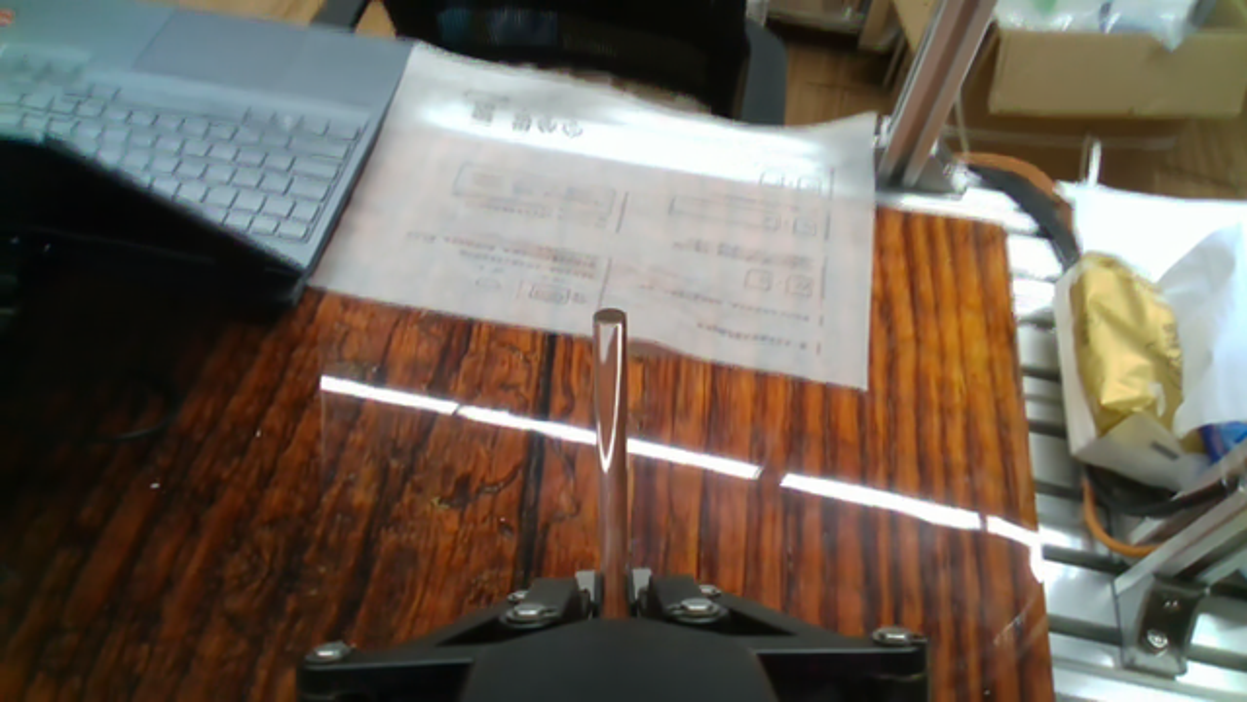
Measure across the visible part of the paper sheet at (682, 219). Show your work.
Physical span ≈ 34.4 cm
Edges: (368, 164), (871, 252)
Apparent span = sqrt((871 - 368)^2 + (252 - 164)^2) = 511 px
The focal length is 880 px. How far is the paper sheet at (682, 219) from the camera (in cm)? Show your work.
Depth = focal length * physical span / apparent span = 880 * 34.4 / 511 = 59.2 cm
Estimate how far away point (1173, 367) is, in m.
0.47
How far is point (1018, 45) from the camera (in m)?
1.43
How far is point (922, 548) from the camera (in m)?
0.46
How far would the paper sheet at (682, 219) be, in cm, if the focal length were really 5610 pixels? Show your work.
Depth = focal length * physical span / apparent span = 5610 * 34.4 / 511 = 377.7 cm
